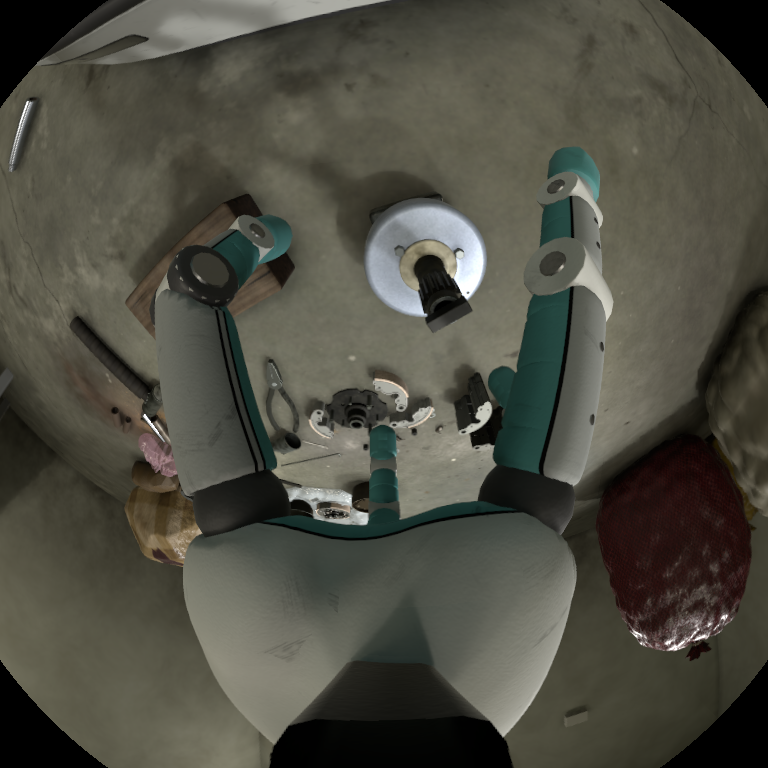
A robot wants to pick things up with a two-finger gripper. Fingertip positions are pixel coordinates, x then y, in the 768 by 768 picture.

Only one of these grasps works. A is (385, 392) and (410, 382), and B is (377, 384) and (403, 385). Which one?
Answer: A

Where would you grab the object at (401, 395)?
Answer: [[365, 382], [415, 387]]

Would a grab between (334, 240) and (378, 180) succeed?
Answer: No

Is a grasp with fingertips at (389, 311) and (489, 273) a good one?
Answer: Yes

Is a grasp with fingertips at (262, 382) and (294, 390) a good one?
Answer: Yes

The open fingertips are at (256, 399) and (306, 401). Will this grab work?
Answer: Yes

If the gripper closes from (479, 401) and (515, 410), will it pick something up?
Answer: No

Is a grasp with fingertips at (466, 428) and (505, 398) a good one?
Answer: No

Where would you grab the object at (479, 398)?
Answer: [[452, 420], [493, 388]]

